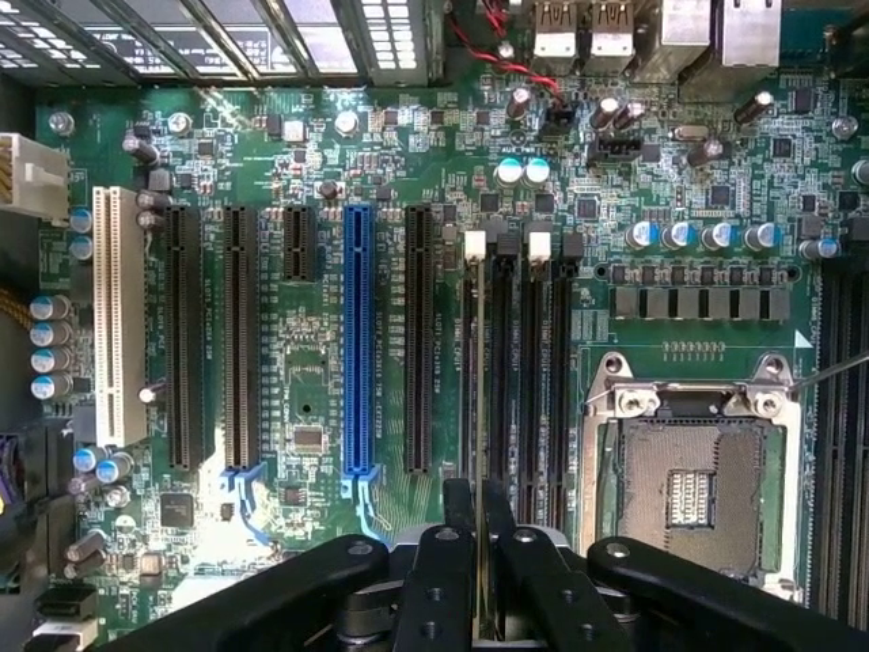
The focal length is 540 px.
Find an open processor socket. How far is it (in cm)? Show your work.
Pixel: (686, 489)
Edge pixels: (581, 474), (798, 477)
Apparent size = √((798 − 581)² + (477 − 474)²) = 217 px
Actual size ≈ 7.7 cm
Distance = focal length × actual size / apparent size = 540 × 7.7 / 217 = 19.2 cm
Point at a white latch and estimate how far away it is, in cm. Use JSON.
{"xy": [473, 243], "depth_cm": 17.0}
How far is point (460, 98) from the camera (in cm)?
18.4
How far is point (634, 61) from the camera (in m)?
0.175
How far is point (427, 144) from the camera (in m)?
0.185
